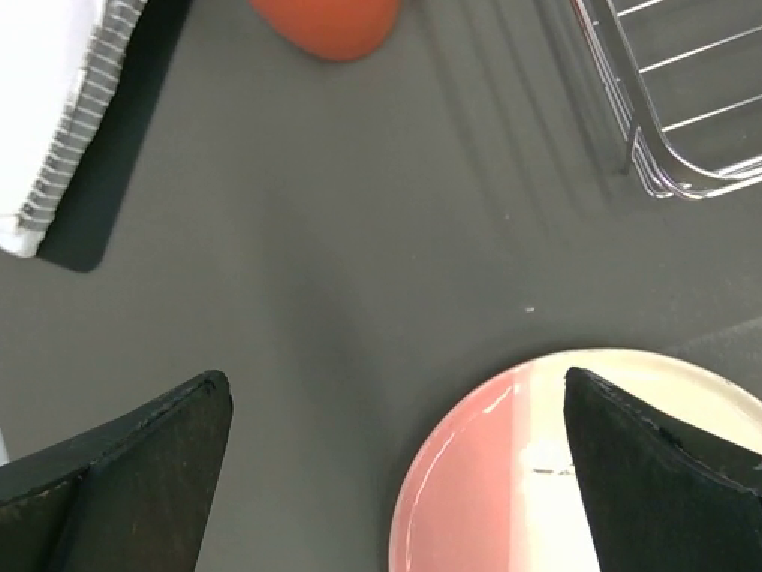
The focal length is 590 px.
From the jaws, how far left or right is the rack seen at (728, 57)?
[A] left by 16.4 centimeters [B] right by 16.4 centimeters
B
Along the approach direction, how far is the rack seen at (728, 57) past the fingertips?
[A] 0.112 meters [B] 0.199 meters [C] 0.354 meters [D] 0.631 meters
B
